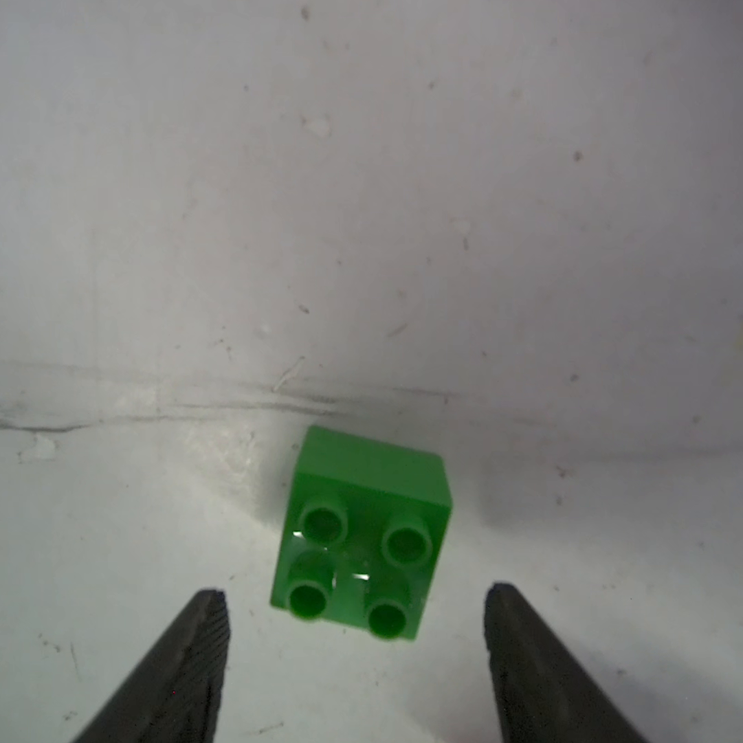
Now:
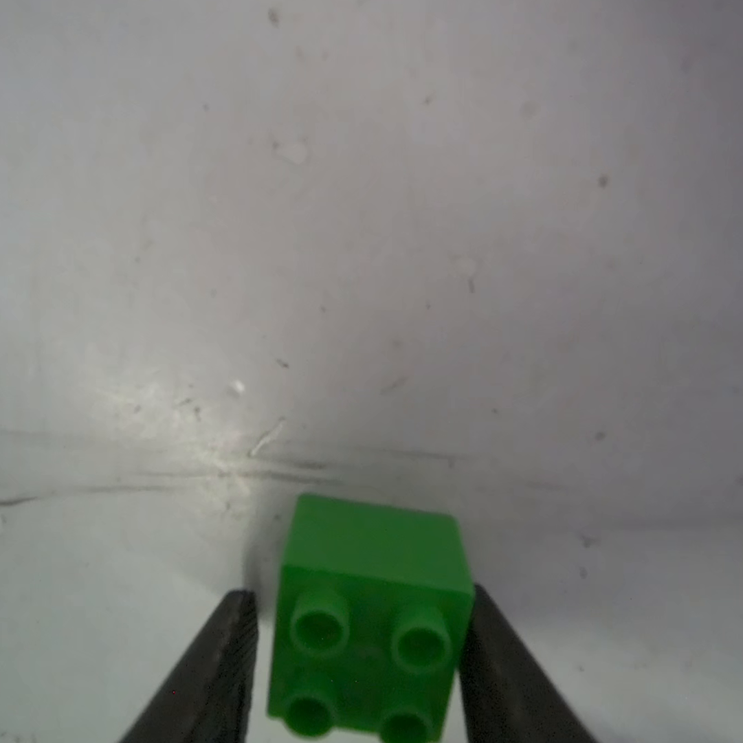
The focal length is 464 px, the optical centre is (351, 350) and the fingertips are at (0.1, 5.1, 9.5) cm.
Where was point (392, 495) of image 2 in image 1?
[394, 427]
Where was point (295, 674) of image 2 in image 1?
[298, 564]
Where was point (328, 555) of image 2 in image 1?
[333, 467]
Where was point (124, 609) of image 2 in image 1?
[157, 527]
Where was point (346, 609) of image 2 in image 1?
[346, 512]
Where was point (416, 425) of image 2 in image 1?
[416, 365]
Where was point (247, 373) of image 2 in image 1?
[273, 317]
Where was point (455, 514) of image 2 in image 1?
[441, 451]
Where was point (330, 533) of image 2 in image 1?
[336, 453]
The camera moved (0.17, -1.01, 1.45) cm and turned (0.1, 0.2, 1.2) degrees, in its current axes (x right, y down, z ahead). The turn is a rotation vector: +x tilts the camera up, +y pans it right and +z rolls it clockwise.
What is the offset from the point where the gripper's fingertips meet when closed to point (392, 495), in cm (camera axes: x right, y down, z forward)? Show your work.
Match in image 1: (394, 427)
Lens distortion: small
Without the rotation = (394, 427) rotated by (-0.1, -0.2, -1.2) degrees = (394, 427)
Shift in y = 427 - 495 = -68 px
Pixels from centre = 427 - 350 = 77 px
Depth = (focal length * move down - pixels from centre * move ahead) / shift = (464 * (-1.01) - 77 * 1.45) / (-68) = (-468.64 - 111.65) / (-68) = -580.29 / (-68) = 8.5 cm
Right of the camera: about 0.8 cm
Down from the camera: about 2.5 cm
From the fingertips = (right, down, depth) - fingertips = (0.8, 2.5, 8.5) - (0.1, 5.1, 9.5) = (0.7, -2.6, -1.0) cm
Between the fingers? no
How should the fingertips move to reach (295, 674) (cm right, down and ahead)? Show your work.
Match in image 1: (298, 564)
Lens distortion: small
Without the rotation = (298, 564) rotated by (-0.1, -0.2, -1.2) degrees = (301, 566)
Shift in y = 566 - 674 = -108 px
Pixels from centre = 566 - 350 = 216 px
Depth = (focal length * move down - pixels from centre * move ahead) / shift = (464 * (-1.01) - 216 * 1.45) / (-108) = (-468.64 - 313.2) / (-108) = -781.84 / (-108) = 7.2 cm
Right of the camera: about -0.9 cm
Down from the camera: about 4.7 cm
From the fingertips = (right, down, depth) - fingertips = (-0.9, 4.7, 7.2) - (0.1, 5.1, 9.5) = (-1.0, -0.4, -2.3) cm
Between the fingers? maybe
